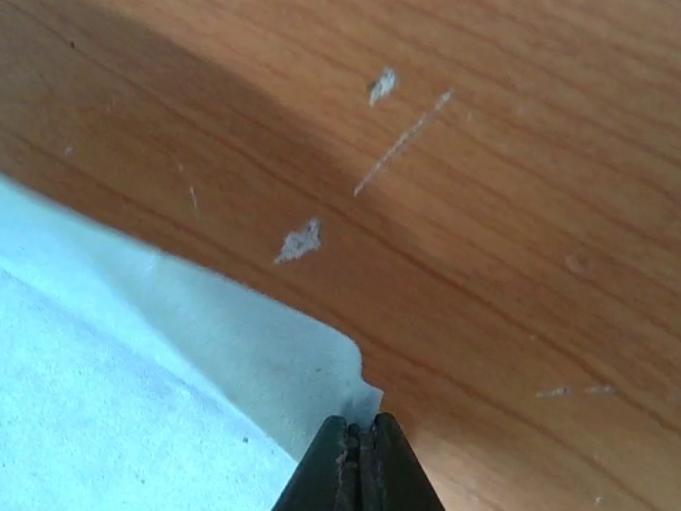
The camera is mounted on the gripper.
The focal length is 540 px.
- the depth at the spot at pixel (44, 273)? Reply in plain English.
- The depth of the spot at pixel (44, 273) is 13.2 centimetres.
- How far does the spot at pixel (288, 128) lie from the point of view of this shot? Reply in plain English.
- The spot at pixel (288, 128) has a depth from the camera of 12.0 centimetres.
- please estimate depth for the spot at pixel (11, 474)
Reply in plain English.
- Judging by eye, the spot at pixel (11, 474) is 14.2 centimetres from the camera.
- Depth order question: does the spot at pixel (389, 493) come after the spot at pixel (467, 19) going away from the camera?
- no
